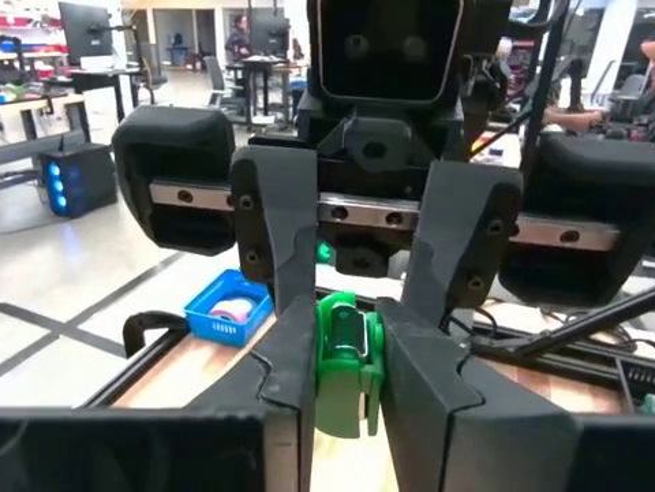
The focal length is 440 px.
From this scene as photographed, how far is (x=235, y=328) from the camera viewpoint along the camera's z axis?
718 mm

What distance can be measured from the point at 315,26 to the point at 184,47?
19.622 feet

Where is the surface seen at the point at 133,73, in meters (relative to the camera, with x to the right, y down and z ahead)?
(-1.998, -1.771, 4.421)

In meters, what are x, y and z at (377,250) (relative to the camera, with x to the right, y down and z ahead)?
(0.020, 0.002, 0.181)

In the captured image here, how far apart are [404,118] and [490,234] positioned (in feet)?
0.175

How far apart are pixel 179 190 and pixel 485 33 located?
121 millimetres

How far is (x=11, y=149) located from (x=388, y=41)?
13.500 feet

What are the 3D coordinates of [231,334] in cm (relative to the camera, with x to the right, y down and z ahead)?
(-16.1, 14.6, 72.6)

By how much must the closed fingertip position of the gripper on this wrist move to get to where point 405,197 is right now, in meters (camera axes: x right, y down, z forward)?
(0.025, -0.038, 0.059)

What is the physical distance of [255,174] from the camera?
14.8 centimetres

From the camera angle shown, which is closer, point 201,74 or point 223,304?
point 223,304

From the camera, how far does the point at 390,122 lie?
15.7cm

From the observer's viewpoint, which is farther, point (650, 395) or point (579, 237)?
point (650, 395)

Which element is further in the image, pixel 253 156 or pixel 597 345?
pixel 597 345

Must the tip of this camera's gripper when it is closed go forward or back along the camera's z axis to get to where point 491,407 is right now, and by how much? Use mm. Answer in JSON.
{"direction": "back", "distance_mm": 50}

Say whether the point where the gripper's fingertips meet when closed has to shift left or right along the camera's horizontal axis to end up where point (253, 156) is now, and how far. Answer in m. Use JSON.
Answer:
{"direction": "left", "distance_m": 0.029}

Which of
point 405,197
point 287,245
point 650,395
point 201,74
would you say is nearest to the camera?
point 287,245

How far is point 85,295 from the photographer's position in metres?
2.466

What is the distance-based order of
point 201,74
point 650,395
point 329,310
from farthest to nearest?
point 201,74 → point 650,395 → point 329,310

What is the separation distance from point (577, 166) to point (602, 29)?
4.730m

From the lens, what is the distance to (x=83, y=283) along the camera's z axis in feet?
8.522

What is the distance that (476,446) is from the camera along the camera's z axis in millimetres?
53

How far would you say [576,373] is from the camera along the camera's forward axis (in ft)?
2.313

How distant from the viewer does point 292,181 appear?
0.147 metres

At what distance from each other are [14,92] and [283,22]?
9.558 ft

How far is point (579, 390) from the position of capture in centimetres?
69.0

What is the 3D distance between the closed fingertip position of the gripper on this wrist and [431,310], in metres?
0.029
